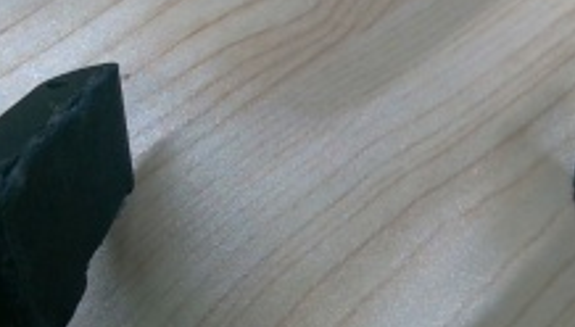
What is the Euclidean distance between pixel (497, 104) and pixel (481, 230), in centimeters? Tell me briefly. The real-world distance between pixel (497, 104) and pixel (481, 230) is approximately 2.5 cm.
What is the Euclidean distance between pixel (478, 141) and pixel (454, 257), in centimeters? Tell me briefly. The real-world distance between pixel (478, 141) and pixel (454, 257) is approximately 2.2 cm.
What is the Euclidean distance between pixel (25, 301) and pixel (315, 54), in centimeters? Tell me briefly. The real-world distance between pixel (25, 301) and pixel (315, 54) is approximately 6.7 cm.
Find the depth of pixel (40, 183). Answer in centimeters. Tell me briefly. The camera is separated from pixel (40, 183) by 7.0 cm.
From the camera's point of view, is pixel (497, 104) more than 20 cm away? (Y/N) N
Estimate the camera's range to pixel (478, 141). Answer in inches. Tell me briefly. Seen from the camera, pixel (478, 141) lies at a depth of 4.1 in.
